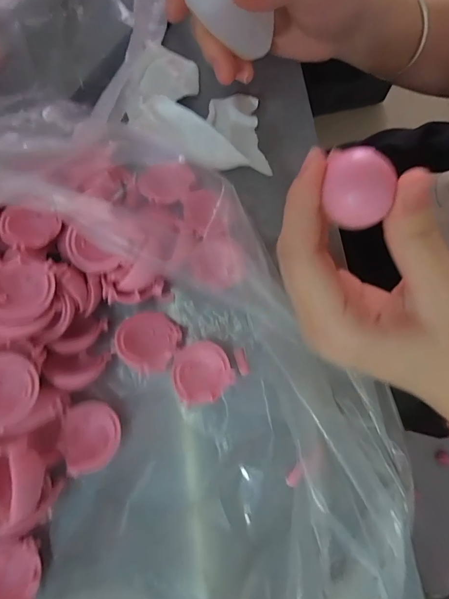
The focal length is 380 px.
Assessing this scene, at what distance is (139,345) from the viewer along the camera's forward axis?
7.64 inches

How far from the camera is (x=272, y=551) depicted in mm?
189

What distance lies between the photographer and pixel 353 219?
13.7 cm

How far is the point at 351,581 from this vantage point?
0.190 m

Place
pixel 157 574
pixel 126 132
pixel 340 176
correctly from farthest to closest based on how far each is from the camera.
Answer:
pixel 126 132, pixel 157 574, pixel 340 176

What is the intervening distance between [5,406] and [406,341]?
0.172 m

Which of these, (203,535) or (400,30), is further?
(400,30)

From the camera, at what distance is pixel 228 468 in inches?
8.00

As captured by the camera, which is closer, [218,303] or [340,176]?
[340,176]

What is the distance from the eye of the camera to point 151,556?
189mm

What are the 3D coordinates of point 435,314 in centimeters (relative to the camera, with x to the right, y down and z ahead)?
(8.4, 0.5, 14.7)

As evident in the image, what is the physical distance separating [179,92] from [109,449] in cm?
20.0

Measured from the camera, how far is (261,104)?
225mm

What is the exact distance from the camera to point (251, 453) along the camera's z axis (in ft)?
0.669

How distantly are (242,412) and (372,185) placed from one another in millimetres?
134

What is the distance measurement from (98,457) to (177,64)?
0.227 meters

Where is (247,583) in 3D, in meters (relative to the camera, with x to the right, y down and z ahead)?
(0.011, 0.118, 0.184)

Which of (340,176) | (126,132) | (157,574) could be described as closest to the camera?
(340,176)

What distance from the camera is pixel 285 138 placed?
0.748ft

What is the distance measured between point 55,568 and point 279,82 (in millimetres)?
292

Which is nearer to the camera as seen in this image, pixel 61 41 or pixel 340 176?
pixel 340 176

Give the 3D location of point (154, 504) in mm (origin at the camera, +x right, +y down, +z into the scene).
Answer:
(-31, 92, 198)

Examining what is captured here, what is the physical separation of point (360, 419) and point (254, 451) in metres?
0.059
